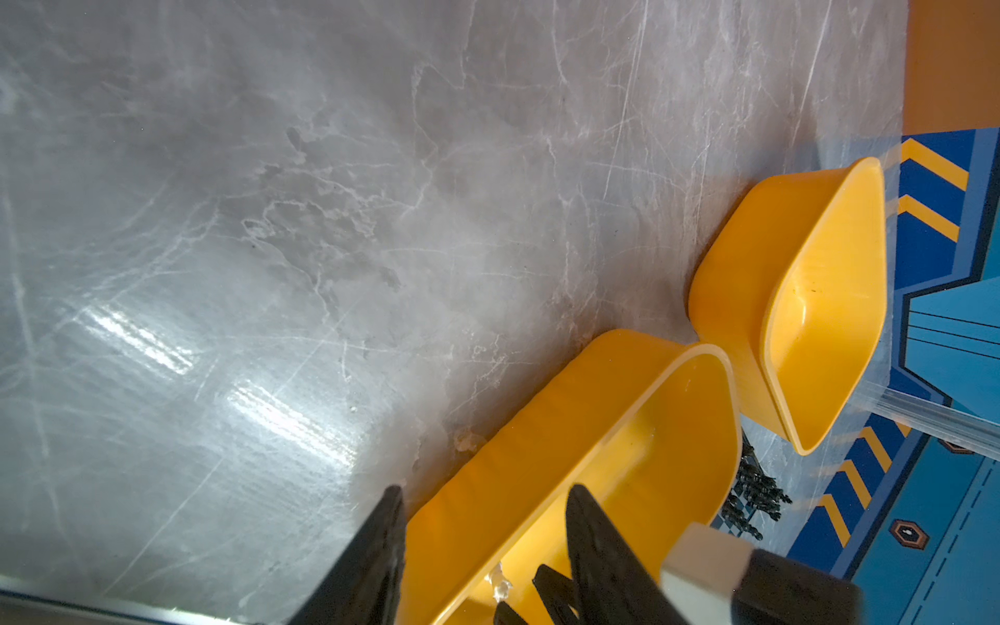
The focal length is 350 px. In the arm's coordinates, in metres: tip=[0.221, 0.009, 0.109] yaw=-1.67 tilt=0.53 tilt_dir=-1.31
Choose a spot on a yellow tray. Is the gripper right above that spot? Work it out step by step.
Yellow tray: pixel (783, 246)
Going straight down, the gripper lands at: (389, 361)
Gap right in the image: about 0.250 m
Gap up in the image: about 0.045 m
Image right, in the arm's axes = (cos(yaw), sin(yaw)) = (cos(-1.67), sin(-1.67)) = (-0.099, -0.995)
Image up, in the arm's axes = (-sin(yaw), cos(yaw)) = (0.995, -0.099)
Move = gap right * image right + gap up * image up = 0.250 * (-0.099, -0.995) + 0.045 * (0.995, -0.099) = (0.020, -0.253) m
New position = tip + move = (0.221, 0.009) + (0.020, -0.253) = (0.241, -0.244) m
Distance to move = sqrt(0.020^2 + (-0.253)^2) = 0.254 m
Lined up (within 0.02 m)? 0.254 >= 0.02, so no
